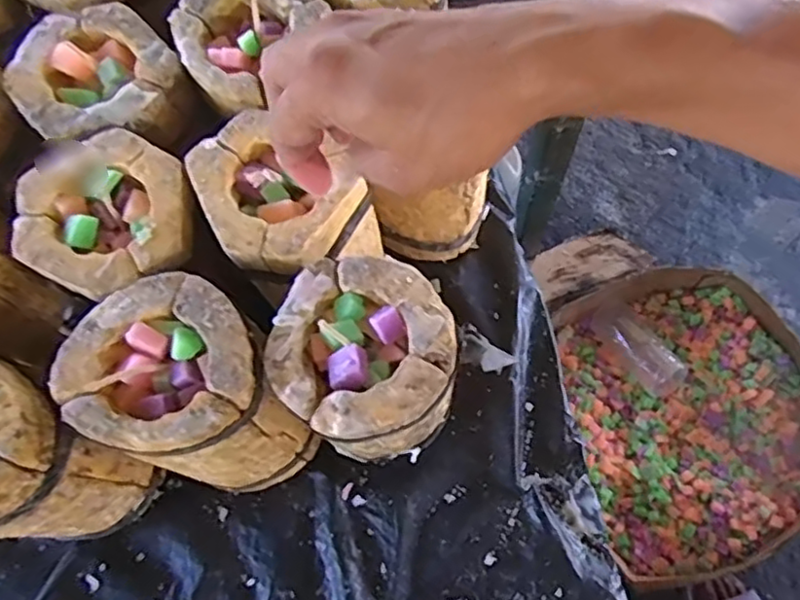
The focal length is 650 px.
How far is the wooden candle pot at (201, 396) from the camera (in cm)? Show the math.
Opposite edges: (98, 303), (263, 490)
True size ≈ 14.9 cm
Size in the image = √((263 − 98)² + (490 − 303)²) = 249 px
Depth = focal length × true size / size in the image = 650 × 14.9 / 249 = 38.9 cm
